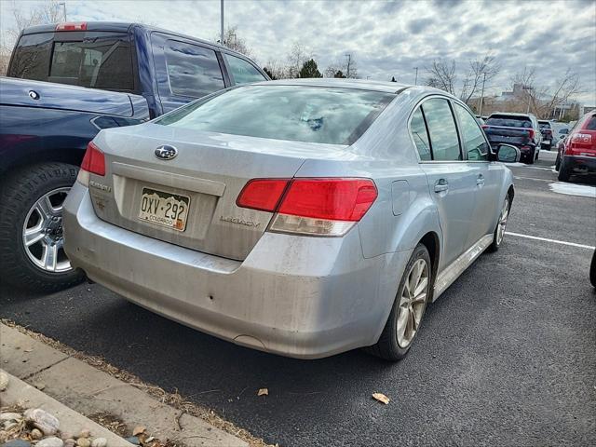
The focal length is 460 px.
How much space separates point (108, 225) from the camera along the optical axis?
7.82ft

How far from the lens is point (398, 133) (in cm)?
252

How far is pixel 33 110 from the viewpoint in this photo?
288 cm

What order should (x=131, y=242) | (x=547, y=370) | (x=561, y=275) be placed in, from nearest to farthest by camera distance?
(x=131, y=242) < (x=547, y=370) < (x=561, y=275)

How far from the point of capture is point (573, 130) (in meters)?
11.0

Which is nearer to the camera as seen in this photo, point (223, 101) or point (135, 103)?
point (223, 101)

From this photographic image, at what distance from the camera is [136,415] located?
2.05 m

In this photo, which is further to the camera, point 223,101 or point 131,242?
point 223,101

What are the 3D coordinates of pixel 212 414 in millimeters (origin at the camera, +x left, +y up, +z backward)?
(387, -870, -2109)

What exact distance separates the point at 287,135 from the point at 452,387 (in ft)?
5.21

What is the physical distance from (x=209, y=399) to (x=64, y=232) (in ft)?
4.03

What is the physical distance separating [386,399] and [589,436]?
0.93 metres

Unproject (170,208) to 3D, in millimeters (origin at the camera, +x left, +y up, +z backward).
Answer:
(593, 72, -2166)

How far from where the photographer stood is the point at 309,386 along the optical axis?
7.92ft

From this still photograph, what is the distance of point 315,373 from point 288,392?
9.3 inches

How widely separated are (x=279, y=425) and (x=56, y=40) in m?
4.01

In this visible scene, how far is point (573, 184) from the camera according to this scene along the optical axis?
11.4 m

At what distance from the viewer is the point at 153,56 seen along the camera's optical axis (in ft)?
12.9

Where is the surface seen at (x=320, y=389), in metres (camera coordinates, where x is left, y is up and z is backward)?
(-0.12, -0.86, -2.39)

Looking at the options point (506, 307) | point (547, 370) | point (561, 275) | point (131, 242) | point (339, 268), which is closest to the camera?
point (339, 268)

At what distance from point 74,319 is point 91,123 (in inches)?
52.5

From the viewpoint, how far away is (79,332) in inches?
109
